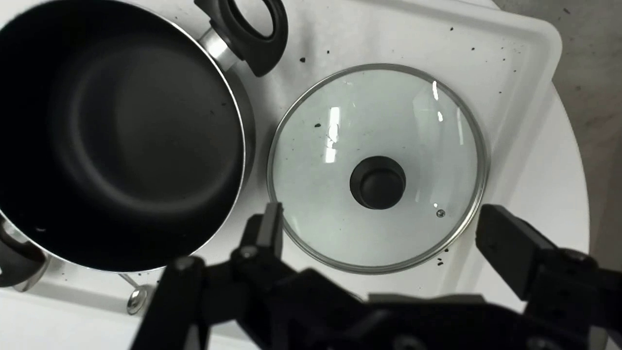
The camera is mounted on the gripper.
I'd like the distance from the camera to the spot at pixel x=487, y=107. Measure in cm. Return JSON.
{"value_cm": 39.3}
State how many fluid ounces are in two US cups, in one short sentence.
Two US cups hold 16 fluid ounces.
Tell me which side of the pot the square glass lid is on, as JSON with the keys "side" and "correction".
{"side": "right", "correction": "The glass lid is round, not square."}
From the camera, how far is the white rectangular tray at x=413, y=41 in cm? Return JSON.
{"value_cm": 37.8}
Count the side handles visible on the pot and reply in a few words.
Two handles
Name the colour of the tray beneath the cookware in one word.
White
